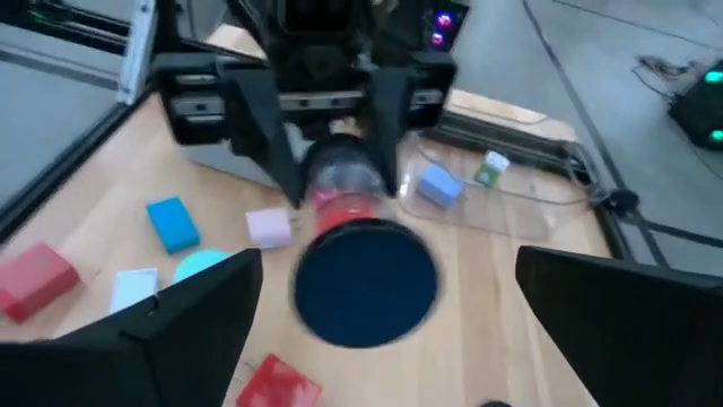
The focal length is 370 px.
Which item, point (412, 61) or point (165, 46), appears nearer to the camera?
point (412, 61)

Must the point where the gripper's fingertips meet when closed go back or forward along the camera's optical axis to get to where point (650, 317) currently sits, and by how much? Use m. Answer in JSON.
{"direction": "back", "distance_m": 0.045}

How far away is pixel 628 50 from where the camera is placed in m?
3.952

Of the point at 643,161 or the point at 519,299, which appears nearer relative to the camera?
the point at 519,299

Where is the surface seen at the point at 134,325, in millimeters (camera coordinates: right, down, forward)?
(-39, 21, 63)

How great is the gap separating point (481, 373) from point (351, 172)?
1.029 ft

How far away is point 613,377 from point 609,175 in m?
2.672

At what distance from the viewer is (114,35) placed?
0.586 meters

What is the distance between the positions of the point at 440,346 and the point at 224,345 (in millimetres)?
346

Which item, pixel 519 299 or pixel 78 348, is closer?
pixel 78 348

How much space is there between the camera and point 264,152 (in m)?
0.207

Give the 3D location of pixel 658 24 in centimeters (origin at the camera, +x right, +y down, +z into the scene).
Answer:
(343.8, -204.8, 418.7)

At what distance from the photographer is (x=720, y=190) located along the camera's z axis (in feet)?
8.071

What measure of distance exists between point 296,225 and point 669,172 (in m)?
2.986

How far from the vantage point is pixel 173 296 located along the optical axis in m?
0.074

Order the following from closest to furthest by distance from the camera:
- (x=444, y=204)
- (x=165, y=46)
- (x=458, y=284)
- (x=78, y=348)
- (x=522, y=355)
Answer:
(x=78, y=348)
(x=522, y=355)
(x=458, y=284)
(x=444, y=204)
(x=165, y=46)

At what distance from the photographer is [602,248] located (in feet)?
1.774

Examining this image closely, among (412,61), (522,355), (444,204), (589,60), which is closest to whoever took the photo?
(412,61)

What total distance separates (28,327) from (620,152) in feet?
9.992

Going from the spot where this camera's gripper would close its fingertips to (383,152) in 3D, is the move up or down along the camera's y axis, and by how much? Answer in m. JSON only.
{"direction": "up", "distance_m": 0.046}

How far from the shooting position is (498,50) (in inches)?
125.03

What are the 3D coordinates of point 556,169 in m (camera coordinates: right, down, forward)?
(0.342, -0.058, 0.634)

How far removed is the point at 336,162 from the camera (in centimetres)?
17.2

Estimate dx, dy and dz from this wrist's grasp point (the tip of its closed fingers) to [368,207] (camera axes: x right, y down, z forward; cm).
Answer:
(-0.7, -1.7, 2.2)

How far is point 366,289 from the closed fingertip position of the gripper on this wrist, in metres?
0.012

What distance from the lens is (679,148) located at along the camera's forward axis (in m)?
2.729

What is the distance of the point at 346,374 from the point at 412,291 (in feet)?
0.893
